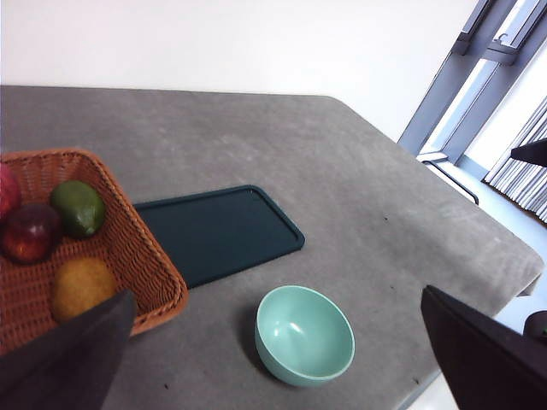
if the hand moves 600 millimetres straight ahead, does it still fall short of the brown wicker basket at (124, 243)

no

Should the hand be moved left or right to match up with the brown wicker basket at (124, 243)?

left

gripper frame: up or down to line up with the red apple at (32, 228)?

down

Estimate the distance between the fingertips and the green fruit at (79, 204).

around 16.3 inches

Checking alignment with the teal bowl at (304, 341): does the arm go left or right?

right

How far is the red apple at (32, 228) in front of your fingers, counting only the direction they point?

around 10.6 inches

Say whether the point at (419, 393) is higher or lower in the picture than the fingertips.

lower

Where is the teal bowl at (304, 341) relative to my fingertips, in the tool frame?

right 1.2 inches, down 10.4 inches, forward 11.7 inches

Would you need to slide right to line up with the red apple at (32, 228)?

no

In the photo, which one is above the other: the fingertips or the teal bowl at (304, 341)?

the fingertips

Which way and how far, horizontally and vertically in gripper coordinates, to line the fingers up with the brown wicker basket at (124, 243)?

left 7.5 inches, down 5.4 inches

